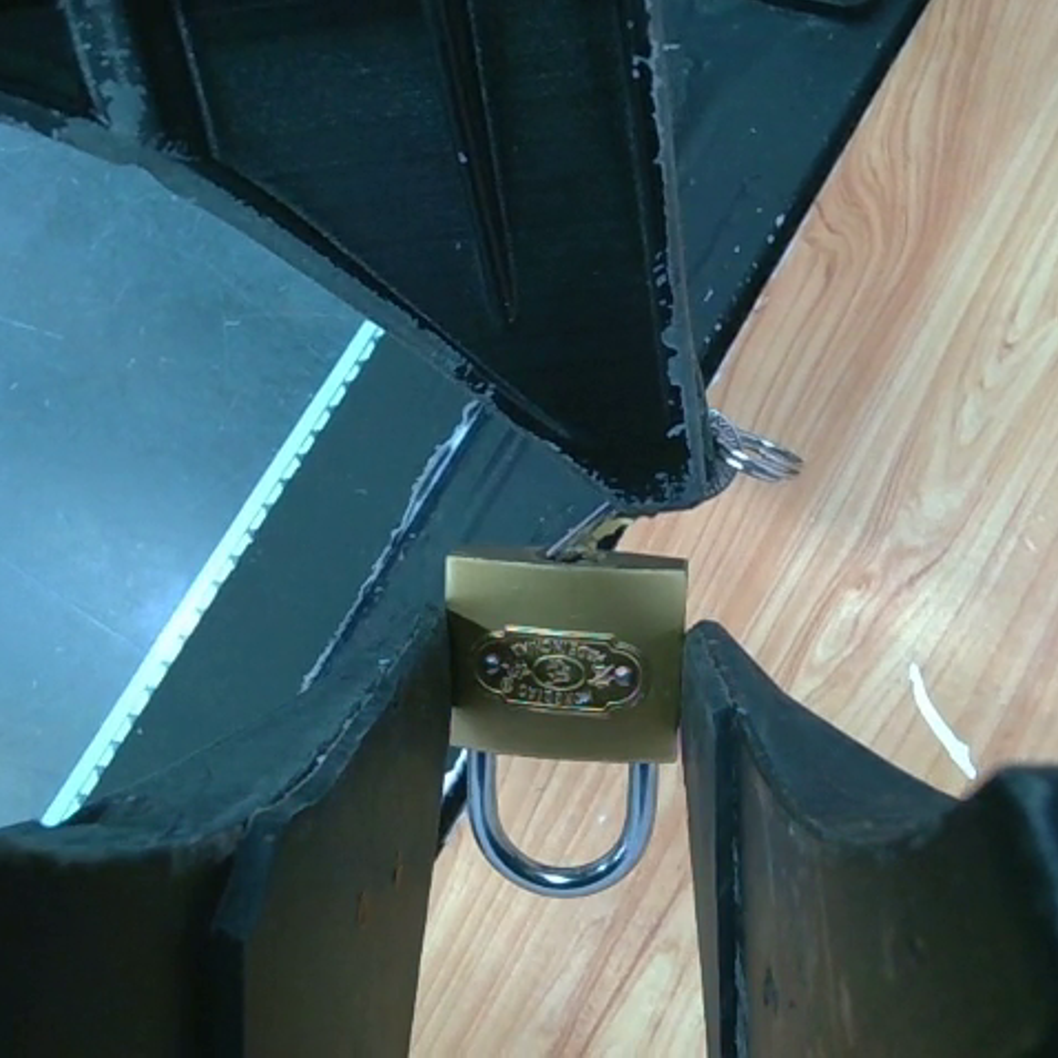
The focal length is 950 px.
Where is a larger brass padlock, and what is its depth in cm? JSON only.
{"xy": [565, 627], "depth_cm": 13.9}
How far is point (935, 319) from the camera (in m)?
0.30
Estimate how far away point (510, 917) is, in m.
0.28
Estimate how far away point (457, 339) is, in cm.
12.5
